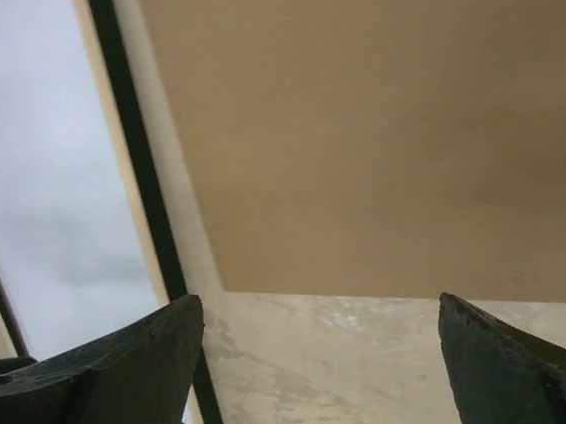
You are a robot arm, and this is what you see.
How far is the spot at (x=222, y=11) from me, looking through this camera? -> Approximately 10.2 inches.
What's the camera depth reading for the spot at (x=139, y=50)? -> Approximately 12.0 inches.
How far does the camera sit from the spot at (x=223, y=190)? -> Approximately 11.9 inches.
Tell me if the spot at (x=165, y=107) is beyond 5.2 inches from the camera. True or false? -> True.
Length of the straight line joining the spot at (x=223, y=190) and the spot at (x=337, y=233)? -> Approximately 3.5 inches.
Find the depth of the spot at (x=337, y=233). -> Approximately 10.3 inches.
